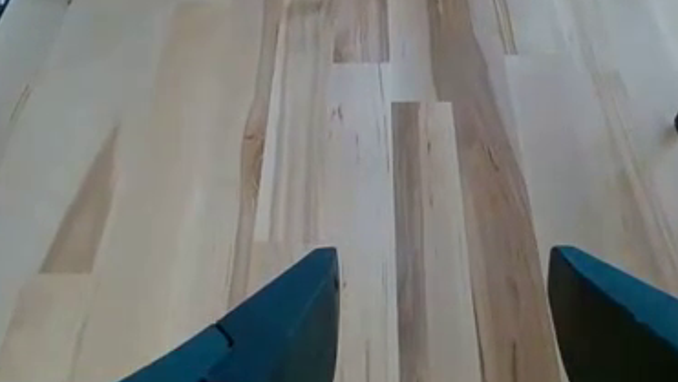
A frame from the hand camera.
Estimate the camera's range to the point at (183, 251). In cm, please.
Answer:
The point at (183, 251) sits about 37.5 centimetres away.
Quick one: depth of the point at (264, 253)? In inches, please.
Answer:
It's roughly 14.6 inches from the lens.
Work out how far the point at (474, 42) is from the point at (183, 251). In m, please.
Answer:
~0.270 metres
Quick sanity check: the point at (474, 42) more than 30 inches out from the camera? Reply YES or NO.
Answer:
NO
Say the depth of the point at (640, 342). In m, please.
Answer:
0.072 metres or so.
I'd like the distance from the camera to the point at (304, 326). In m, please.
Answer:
It's roughly 0.078 metres from the lens.
